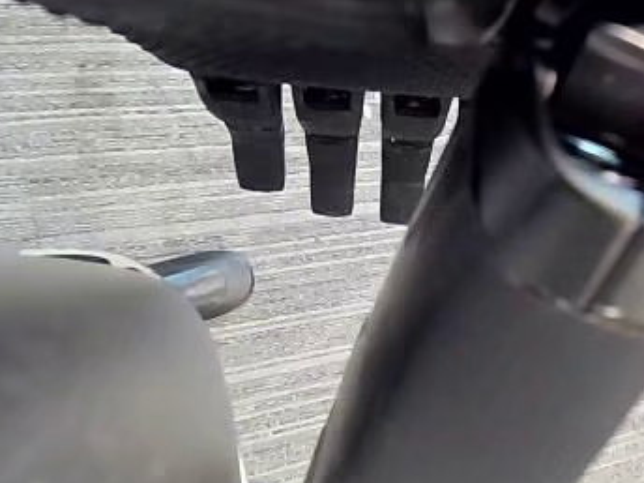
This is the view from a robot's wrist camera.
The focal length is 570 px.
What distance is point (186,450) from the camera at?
117 millimetres
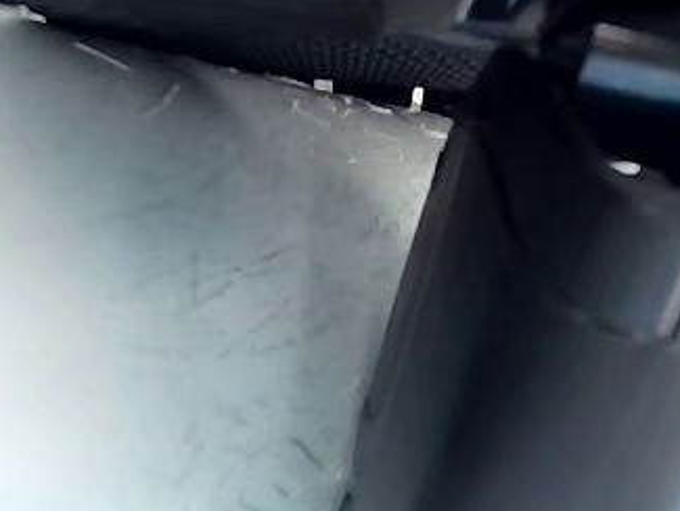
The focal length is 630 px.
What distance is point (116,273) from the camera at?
81 millimetres
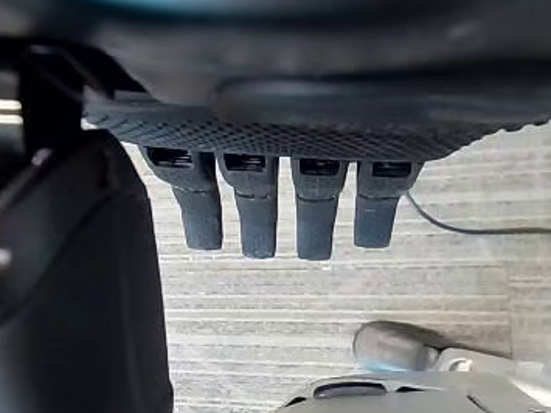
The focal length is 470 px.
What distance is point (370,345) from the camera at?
599 millimetres
